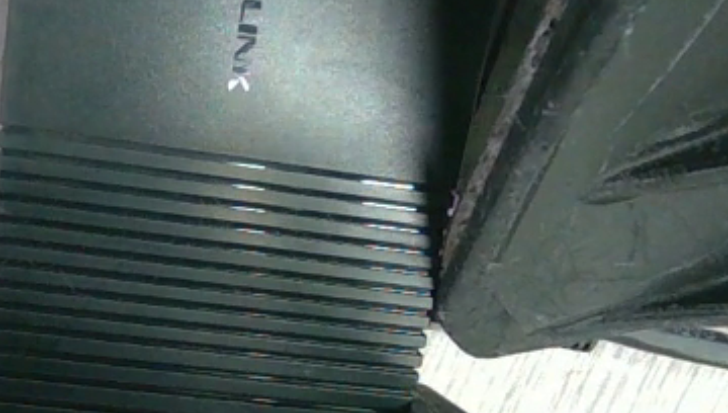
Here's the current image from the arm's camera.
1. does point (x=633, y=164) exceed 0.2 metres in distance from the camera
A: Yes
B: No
B
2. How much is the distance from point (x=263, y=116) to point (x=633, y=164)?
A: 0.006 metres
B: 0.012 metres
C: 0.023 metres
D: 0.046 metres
D
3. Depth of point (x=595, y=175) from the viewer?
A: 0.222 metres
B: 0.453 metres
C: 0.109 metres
C
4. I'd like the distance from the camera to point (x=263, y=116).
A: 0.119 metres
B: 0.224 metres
A
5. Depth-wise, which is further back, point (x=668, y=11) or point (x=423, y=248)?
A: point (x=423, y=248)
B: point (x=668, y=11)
A
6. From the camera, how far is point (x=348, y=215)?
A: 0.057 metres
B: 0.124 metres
B
